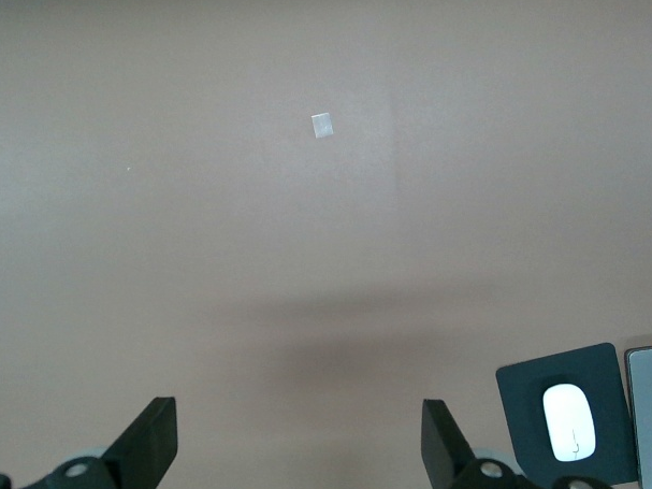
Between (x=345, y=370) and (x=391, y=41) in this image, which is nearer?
(x=391, y=41)

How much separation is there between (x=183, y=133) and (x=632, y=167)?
59.5 cm

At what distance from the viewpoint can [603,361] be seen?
1.827 ft

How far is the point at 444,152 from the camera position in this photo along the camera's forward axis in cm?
54.9

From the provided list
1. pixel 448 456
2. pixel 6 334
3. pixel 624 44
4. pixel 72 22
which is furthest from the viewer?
pixel 6 334

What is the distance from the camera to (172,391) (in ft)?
2.01

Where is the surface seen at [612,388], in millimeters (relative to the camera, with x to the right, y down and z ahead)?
(391, 196, 559)

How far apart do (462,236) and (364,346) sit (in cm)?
20.2

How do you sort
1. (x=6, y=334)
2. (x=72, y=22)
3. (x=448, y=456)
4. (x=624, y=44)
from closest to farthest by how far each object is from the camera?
(x=448, y=456) < (x=624, y=44) < (x=72, y=22) < (x=6, y=334)

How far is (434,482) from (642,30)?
624 mm

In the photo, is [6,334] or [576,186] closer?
[576,186]

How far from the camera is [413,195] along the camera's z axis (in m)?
0.56

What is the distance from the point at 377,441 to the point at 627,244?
0.43 meters

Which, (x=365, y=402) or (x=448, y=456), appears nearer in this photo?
(x=448, y=456)

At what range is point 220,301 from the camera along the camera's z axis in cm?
59.3

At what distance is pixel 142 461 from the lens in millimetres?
122

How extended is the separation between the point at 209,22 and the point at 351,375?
52.0cm

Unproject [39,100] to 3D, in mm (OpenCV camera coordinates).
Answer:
(-404, -203, 585)

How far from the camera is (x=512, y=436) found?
577mm

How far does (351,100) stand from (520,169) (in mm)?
239

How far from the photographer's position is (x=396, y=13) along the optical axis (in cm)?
53.6

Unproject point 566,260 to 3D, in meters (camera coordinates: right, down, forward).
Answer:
(0.320, 0.022, 0.550)

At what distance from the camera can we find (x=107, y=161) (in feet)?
1.92
